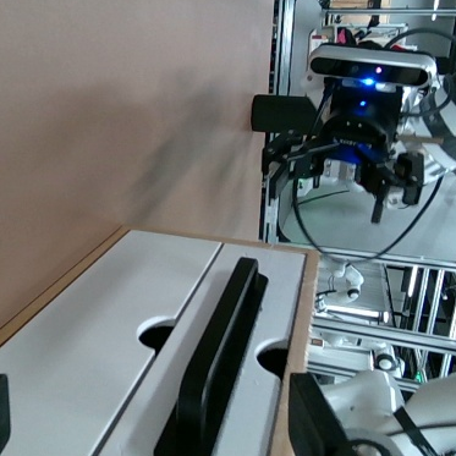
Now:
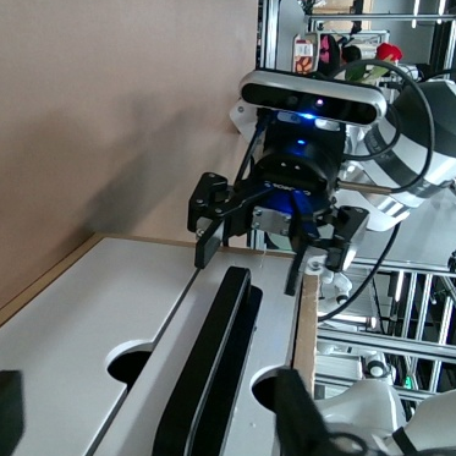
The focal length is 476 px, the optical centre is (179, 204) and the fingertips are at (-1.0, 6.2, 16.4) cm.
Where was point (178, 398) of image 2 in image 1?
[196, 361]
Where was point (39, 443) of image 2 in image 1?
[88, 390]
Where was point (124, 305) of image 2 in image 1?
[150, 287]
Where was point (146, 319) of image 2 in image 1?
[169, 299]
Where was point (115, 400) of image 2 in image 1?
[146, 361]
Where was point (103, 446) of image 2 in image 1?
[139, 393]
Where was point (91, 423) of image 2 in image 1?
[128, 376]
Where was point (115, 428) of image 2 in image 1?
[148, 381]
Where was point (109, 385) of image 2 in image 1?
[141, 350]
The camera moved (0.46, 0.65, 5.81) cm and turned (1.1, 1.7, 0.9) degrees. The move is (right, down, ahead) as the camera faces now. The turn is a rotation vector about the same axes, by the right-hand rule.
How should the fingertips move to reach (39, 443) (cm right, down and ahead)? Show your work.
In image 1: (88, 390)
Lens distortion: small
Without the rotation = (88, 390) rotated by (-1.1, -1.7, -0.9) degrees = (76, 403)
Disparity in y = 403 - 443 = -40 px
Pixels from centre = 403 - 204 = 199 px
Depth = (focal length × move down - pixels from centre × move ahead) / disparity = (476 × 0.65 - 199 × 5.81) / (-40) = (309.4 - 1156.19) / (-40) = -846.79 / (-40) = 21.2 cm
Right of the camera = (x - centre x) × depth / focal length = (39 - 179) × 21.2 / 476 = -6.2 cm
Down from the camera = (y - centre y) × depth / focal length = (443 - 204) × 21.2 / 476 = 10.6 cm
From the fingertips = (right, down, depth) - fingertips = (-6.2, 10.6, 21.2) - (-1.0, 6.2, 16.4) = (-5.2, 4.4, 4.8) cm
Would the fingertips close on that exact spot? no
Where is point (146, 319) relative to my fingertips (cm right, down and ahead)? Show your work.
In image 1: (169, 299)
Lens distortion: small, but the point shifts too little to triangulate reliably
Depth by eye ≈ 31.7 cm
Right of the camera = (x - centre x) × depth / focal length = (146 - 179) × 31.7 / 476 = -2.2 cm
Down from the camera = (y - centre y) × depth / focal length = (319 - 204) × 31.7 / 476 = 7.7 cm
From the fingertips = (right, down, depth) - fingertips = (-2.2, 7.7, 31.7) - (-1.0, 6.2, 16.4) = (-1.2, 1.5, 15.3) cm
Would the fingertips close on that exact spot? no
